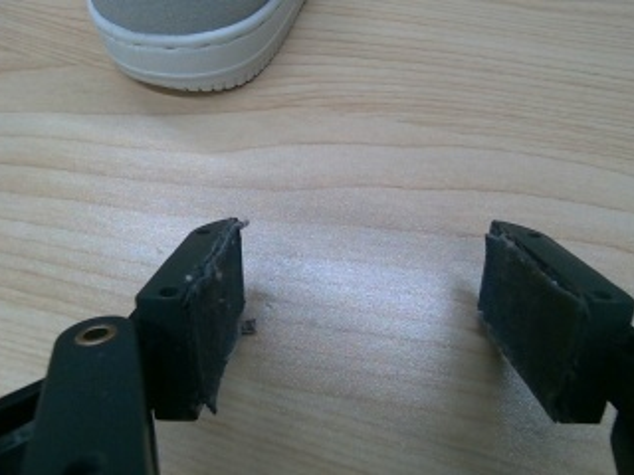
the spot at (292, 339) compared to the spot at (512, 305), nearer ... the spot at (512, 305)
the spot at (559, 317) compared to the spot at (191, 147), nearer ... the spot at (559, 317)
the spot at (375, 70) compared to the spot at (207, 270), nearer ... the spot at (207, 270)
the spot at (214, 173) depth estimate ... 12.7 cm
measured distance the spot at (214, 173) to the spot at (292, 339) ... 5.5 cm
